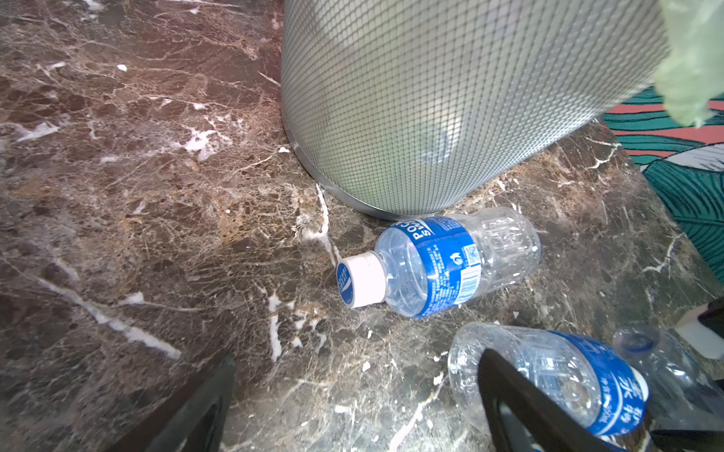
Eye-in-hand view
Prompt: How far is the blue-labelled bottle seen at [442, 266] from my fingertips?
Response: ~0.087 meters

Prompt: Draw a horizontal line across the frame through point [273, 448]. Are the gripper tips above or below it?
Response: above

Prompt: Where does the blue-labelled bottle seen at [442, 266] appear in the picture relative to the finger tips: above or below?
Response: above

